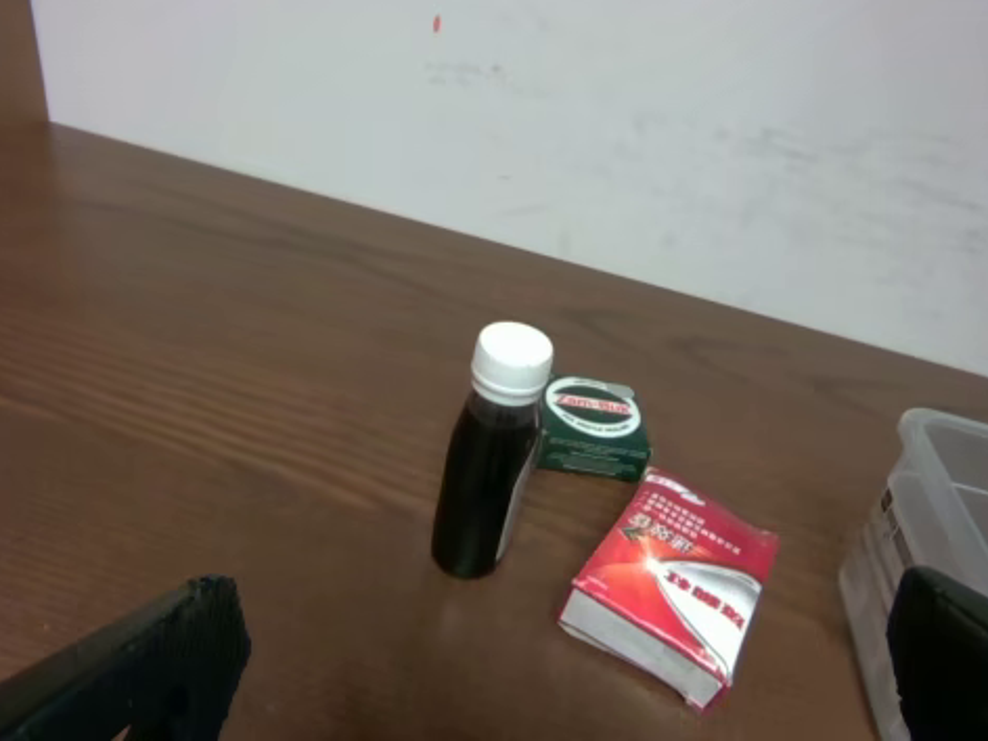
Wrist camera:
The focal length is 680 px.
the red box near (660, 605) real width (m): 0.065
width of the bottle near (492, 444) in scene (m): 0.036
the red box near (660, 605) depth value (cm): 26.8
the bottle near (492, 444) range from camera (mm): 264
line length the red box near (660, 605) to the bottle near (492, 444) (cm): 9.2
